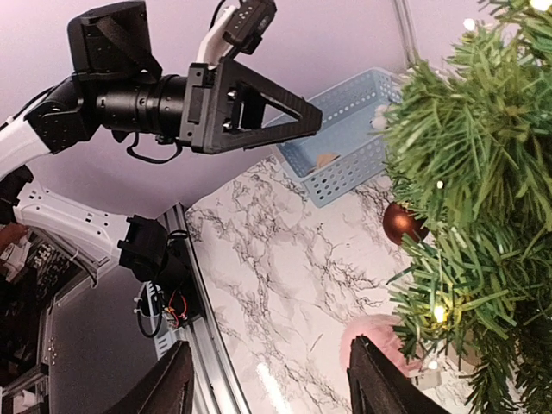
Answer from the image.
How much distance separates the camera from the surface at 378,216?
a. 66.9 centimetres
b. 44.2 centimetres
b

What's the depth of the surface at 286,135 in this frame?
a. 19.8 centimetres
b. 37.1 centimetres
a

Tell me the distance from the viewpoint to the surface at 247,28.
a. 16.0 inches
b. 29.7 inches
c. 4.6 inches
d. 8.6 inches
d

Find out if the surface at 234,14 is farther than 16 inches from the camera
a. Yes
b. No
b

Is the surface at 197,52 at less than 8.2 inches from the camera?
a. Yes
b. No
b

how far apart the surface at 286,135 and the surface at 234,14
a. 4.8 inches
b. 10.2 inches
a

